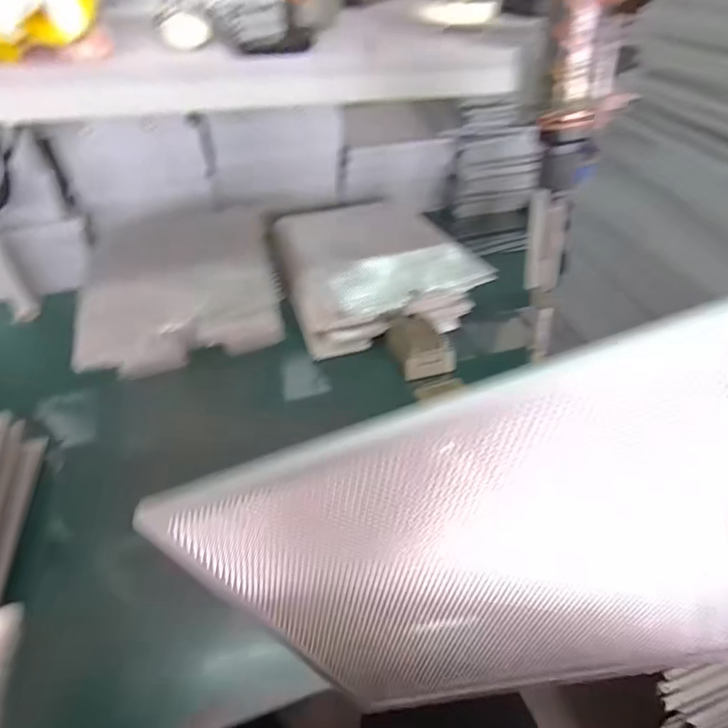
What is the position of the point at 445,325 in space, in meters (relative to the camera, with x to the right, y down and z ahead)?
(0.155, -0.073, 0.862)

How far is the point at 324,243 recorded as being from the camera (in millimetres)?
866

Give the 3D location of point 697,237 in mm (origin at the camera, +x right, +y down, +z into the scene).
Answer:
(373, -142, 507)

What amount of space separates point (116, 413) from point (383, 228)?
0.69 meters

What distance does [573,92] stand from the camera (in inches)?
10.77

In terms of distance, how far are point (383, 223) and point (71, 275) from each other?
0.63 m

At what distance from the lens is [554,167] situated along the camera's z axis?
30.0cm

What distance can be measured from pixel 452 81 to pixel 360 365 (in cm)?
47.9

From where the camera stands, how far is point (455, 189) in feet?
3.73

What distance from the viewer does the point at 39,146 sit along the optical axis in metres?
0.79

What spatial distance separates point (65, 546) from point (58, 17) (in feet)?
2.72

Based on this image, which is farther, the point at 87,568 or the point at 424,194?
the point at 424,194

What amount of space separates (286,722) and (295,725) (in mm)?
14

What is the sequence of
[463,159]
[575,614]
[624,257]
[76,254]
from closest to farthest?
[575,614] → [624,257] → [76,254] → [463,159]

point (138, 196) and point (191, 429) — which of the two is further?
point (138, 196)

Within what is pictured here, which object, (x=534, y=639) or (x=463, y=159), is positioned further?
(x=463, y=159)

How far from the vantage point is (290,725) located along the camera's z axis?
0.74 metres

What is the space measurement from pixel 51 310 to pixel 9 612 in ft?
2.32

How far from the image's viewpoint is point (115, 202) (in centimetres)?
91.4

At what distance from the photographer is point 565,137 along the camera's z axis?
285 millimetres

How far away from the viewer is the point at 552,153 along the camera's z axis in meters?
0.29

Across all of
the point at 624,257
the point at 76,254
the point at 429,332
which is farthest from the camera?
the point at 76,254

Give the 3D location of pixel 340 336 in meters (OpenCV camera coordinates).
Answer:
(-0.041, -0.048, 0.798)
